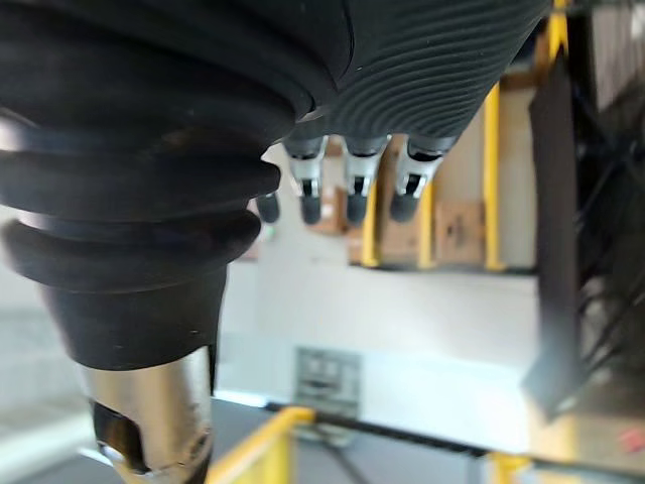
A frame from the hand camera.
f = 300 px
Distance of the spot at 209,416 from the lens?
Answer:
73 millimetres.
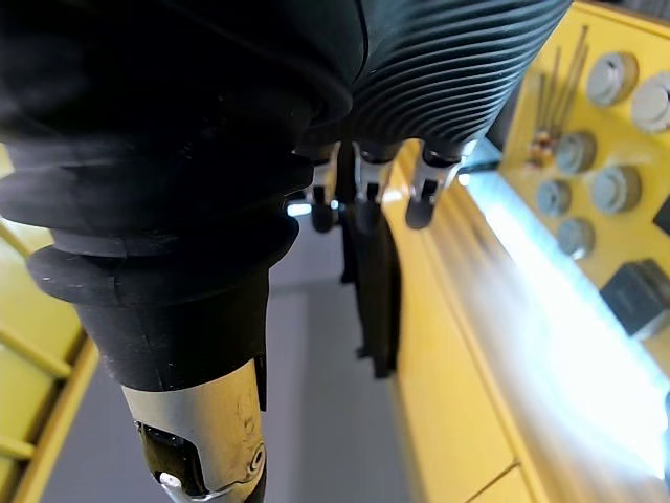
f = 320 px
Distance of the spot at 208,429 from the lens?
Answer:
67 millimetres.
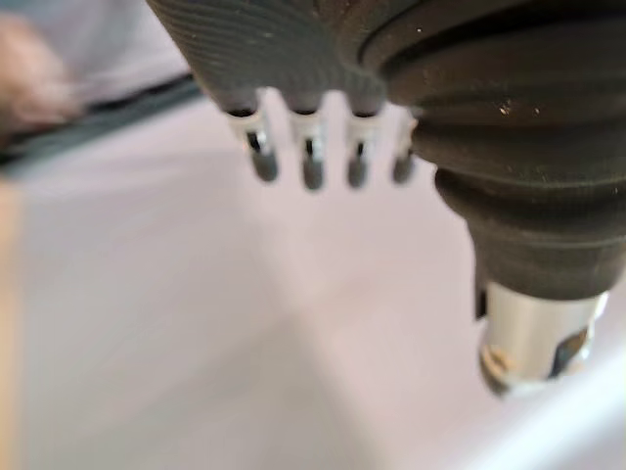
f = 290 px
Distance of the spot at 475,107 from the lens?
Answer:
63 millimetres.
